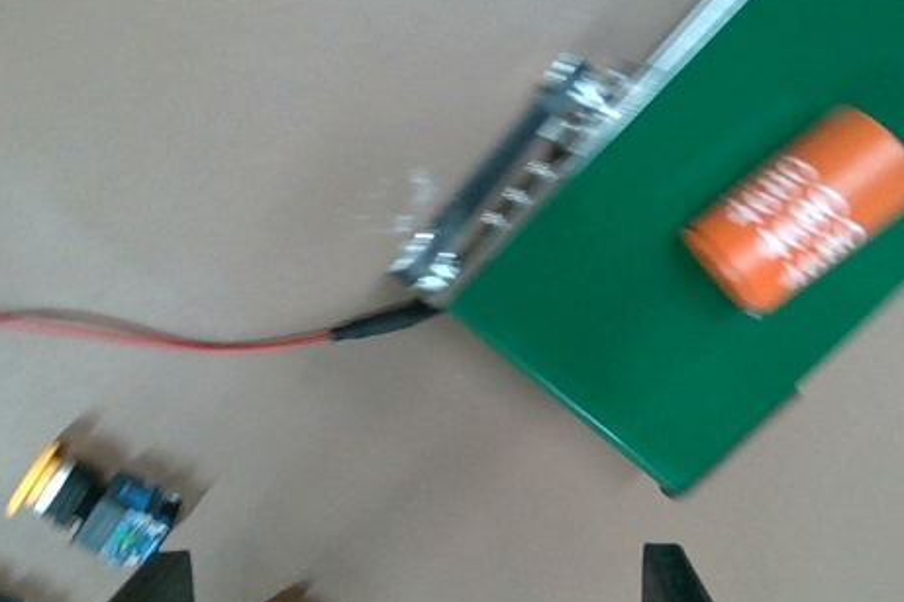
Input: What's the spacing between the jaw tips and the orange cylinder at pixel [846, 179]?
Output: 22.5 centimeters
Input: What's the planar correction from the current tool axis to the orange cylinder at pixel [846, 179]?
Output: right: 15.5 centimeters, up: 8.8 centimeters
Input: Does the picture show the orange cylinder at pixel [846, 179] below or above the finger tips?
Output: above
